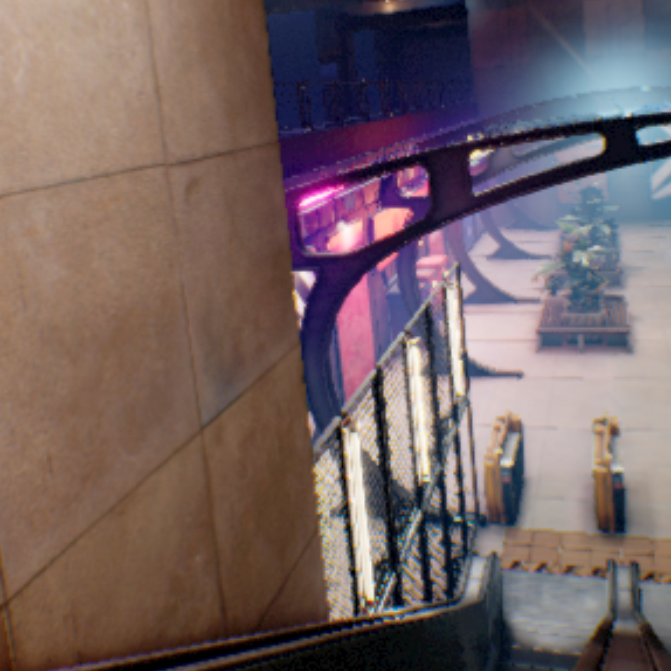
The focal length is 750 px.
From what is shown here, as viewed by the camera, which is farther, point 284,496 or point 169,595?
point 284,496

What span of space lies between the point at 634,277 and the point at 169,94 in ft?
91.2

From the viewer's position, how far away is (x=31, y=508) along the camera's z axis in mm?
3262

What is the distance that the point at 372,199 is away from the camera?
21589 millimetres

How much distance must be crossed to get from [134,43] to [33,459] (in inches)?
79.5

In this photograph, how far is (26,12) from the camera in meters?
2.99

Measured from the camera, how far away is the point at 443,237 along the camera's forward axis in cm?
3100

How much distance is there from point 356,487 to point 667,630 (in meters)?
6.36

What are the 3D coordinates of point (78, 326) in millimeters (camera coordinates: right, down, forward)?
(-1130, -74, 3442)

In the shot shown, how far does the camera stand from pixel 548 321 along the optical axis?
22.8 meters

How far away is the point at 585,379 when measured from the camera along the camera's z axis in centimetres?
1986

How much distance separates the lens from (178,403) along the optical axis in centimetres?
425

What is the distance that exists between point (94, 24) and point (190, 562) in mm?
2878

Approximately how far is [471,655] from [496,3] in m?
36.6

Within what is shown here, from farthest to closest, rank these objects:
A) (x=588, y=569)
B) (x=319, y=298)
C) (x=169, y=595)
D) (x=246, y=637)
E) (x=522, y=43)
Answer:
1. (x=522, y=43)
2. (x=319, y=298)
3. (x=588, y=569)
4. (x=246, y=637)
5. (x=169, y=595)

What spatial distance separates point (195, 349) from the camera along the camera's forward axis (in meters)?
4.38

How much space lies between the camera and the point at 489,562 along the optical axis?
1121 cm

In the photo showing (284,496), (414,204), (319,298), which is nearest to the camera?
(284,496)

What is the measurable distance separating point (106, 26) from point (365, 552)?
5.66 m

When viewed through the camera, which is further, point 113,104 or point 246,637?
point 246,637

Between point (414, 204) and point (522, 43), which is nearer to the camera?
point (414, 204)

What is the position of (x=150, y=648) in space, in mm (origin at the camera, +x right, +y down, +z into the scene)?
(-894, 1487, 4125)

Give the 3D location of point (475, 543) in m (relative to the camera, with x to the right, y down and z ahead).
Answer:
(2.49, 3.46, 13.78)
